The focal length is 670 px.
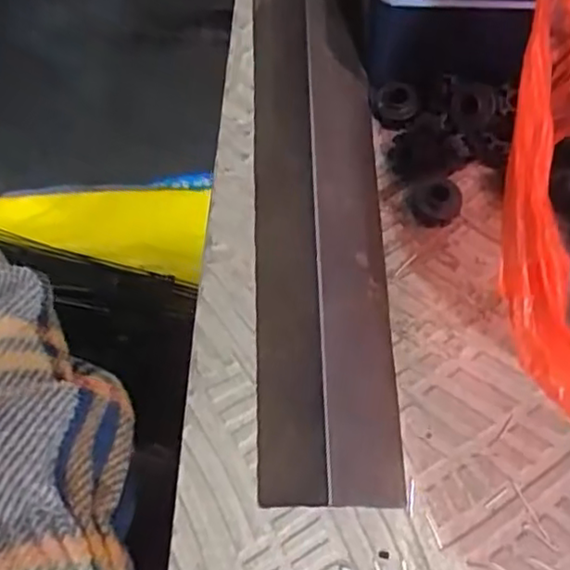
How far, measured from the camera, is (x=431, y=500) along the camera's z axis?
9.06 inches

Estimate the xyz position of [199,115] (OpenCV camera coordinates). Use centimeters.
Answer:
(-18.6, -37.0, 144.9)

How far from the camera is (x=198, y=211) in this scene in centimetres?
115.1

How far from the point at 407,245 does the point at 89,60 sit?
1.46m

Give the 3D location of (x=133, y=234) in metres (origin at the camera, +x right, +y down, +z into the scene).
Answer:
(-0.261, -0.089, 1.167)

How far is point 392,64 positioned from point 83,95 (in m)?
1.38

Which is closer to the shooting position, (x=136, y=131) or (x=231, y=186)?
(x=231, y=186)

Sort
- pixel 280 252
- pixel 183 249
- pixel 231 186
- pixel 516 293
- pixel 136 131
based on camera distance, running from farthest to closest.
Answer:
pixel 136 131, pixel 183 249, pixel 231 186, pixel 280 252, pixel 516 293

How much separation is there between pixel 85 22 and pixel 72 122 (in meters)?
0.25

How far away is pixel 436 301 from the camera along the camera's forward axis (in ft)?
0.83

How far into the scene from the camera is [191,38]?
1.46 m

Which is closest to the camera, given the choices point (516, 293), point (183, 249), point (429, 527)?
point (516, 293)

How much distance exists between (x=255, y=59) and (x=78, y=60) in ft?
4.55

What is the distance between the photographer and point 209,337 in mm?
257

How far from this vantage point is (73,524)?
0.24 m

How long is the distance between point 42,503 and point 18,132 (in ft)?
4.81

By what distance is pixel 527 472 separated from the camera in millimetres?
231

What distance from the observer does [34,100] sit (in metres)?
1.54

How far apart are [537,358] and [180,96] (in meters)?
1.38

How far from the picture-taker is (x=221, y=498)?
23.6 centimetres

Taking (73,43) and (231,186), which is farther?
(73,43)

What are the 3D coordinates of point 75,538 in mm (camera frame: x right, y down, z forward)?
(-69, 84, 231)

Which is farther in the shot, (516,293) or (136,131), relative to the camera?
(136,131)
